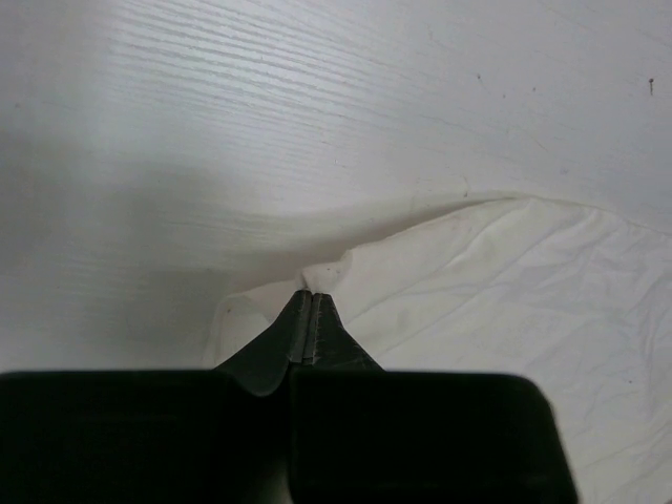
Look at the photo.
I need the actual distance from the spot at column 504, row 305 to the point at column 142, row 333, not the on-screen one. 0.209 metres
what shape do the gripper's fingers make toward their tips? they taper to a narrow point, like a triangle.
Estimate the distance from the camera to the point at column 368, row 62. 0.189 metres
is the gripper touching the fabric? yes, at its tips
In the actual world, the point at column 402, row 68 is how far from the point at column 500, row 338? 0.176 metres
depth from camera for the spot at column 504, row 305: 0.258 metres
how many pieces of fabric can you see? there's just one piece of fabric.
